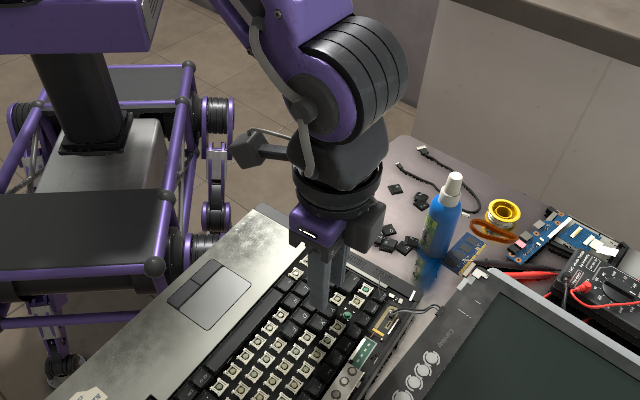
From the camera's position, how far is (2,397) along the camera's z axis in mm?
1166

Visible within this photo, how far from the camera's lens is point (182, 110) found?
1.051 meters

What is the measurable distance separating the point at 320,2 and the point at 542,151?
0.810 m

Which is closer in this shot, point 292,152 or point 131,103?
point 292,152

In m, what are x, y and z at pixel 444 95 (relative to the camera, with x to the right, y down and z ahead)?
(0.266, -0.223, 1.053)

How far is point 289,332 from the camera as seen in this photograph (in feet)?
1.660

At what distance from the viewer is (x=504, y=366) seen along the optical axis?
445 mm

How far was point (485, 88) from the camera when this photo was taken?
980 mm

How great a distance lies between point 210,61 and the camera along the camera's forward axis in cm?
220.9

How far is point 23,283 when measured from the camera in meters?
0.835

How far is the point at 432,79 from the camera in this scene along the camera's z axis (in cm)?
105.0

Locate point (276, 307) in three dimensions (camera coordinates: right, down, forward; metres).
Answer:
(-0.047, 0.117, 0.534)

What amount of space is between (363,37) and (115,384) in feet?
1.274

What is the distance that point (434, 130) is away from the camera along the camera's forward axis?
1.124 metres

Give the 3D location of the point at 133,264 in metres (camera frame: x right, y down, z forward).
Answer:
(-0.293, 0.101, 0.775)

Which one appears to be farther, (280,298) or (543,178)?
(543,178)

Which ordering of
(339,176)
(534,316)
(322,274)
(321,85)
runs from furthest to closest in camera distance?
(534,316)
(322,274)
(339,176)
(321,85)

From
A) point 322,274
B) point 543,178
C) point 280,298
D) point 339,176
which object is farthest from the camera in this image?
point 543,178

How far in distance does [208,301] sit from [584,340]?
0.374m

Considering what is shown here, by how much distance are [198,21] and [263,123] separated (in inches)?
35.21

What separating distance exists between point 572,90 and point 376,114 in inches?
27.98

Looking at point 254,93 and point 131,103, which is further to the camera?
point 254,93

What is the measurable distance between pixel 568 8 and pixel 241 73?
1603mm
